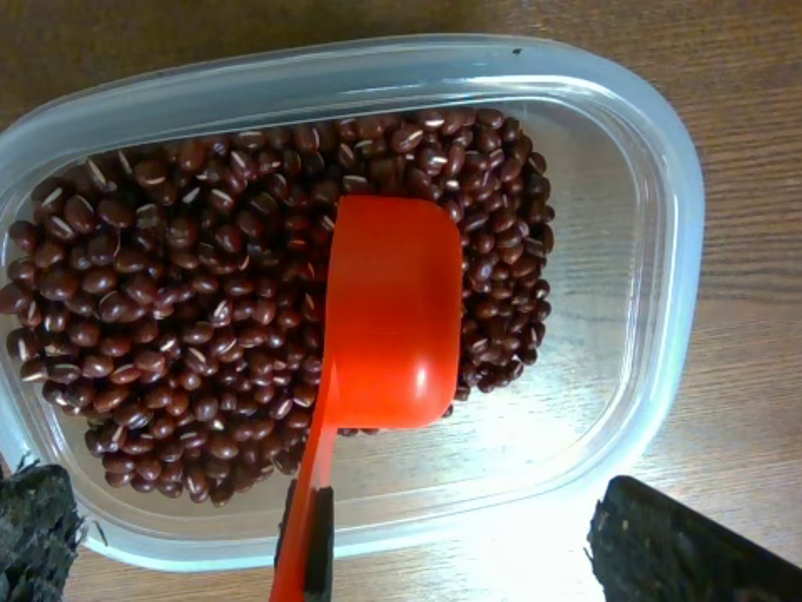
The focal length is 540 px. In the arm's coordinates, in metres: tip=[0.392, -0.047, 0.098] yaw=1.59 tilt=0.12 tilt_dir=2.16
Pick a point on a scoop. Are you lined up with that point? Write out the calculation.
Scoop: at (393, 295)
Spot straight below the gripper: (325, 371)
Offset right in the picture ≈ 0.014 m
Offset up in the picture ≈ 0.025 m
Picture right, in the arm's axes = (cos(yaw), sin(yaw)) = (cos(1.59), sin(1.59)) = (-0.019, 1.000)
Picture up, in the arm's axes = (-sin(yaw), cos(yaw)) = (-1.000, -0.019)
Move = offset right × picture right + offset up × picture up = 0.014 × (-0.019, 1.000) + 0.025 × (-1.000, -0.019) = (-0.025, 0.014) m
New position = tip + move = (0.392, -0.047) + (-0.025, 0.014) = (0.367, -0.033) m
Length of the move = √((-0.025)² + 0.014²) = 0.029 m
Lined up (within 0.02 m)? 0.029 ≥ 0.02, so no
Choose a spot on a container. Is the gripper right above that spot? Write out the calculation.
Container: at (517, 460)
Spot straight below the gripper: (325, 371)
Offset right in the picture ≈ 0.084 m
Offset up in the picture ≈ -0.081 m
Picture right, in the arm's axes = (cos(yaw), sin(yaw)) = (cos(1.59), sin(1.59)) = (-0.019, 1.000)
Picture up, in the arm's axes = (-sin(yaw), cos(yaw)) = (-1.000, -0.019)
Move = offset right × picture right + offset up × picture up = 0.084 × (-0.019, 1.000) + (-0.081) × (-1.000, -0.019) = (0.079, 0.086) m
New position = tip + move = (0.392, -0.047) + (0.079, 0.086) = (0.471, 0.039) m
Length of the move = √(0.079² + 0.086²) = 0.117 m
Lined up (within 0.02 m)? 0.117 ≥ 0.02, so no
